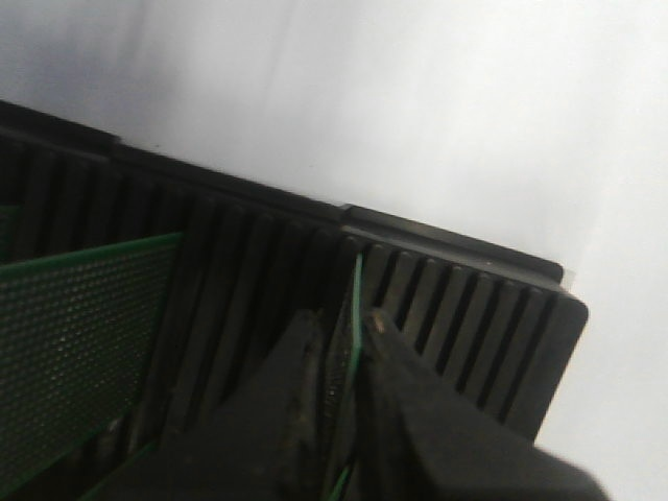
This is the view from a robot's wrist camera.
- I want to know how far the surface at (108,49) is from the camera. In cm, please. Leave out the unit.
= 18.3
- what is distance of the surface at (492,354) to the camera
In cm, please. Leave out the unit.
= 17.5
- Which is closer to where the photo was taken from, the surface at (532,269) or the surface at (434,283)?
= surface at (434,283)
